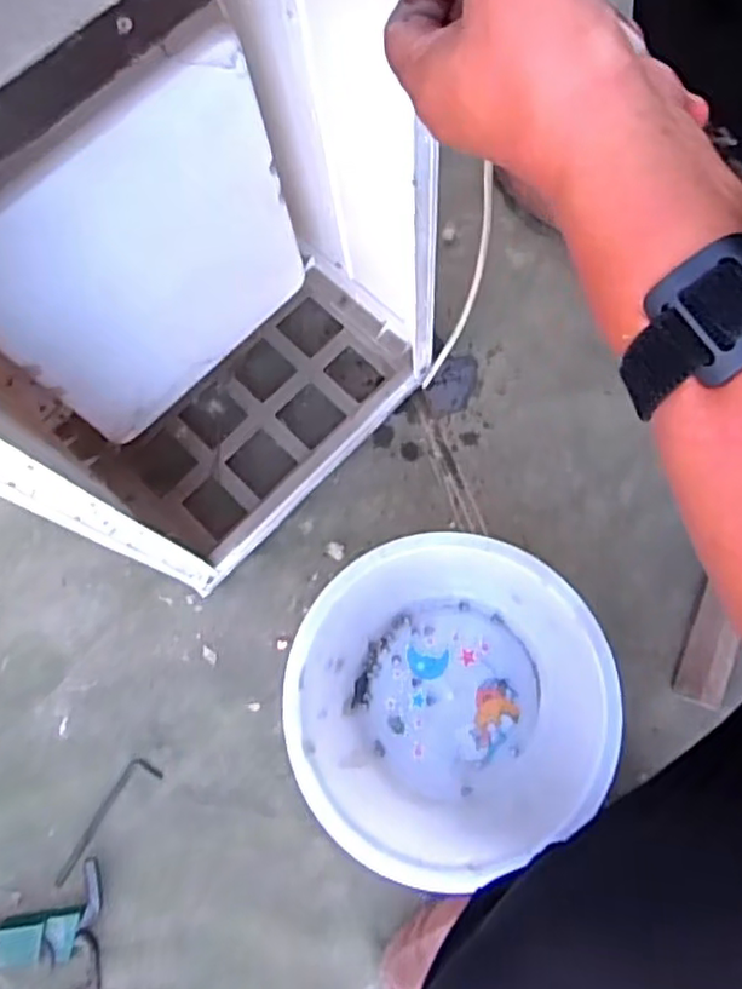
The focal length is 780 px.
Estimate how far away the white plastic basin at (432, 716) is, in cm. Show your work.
Edges: (451, 532), (451, 894)
Physical size ~ 29.8 cm
Size in pixels = 894 - 532 = 362 px
Depth = focal length * physical size / size in pixels = 780 * 29.8 / 362 = 64.2 cm
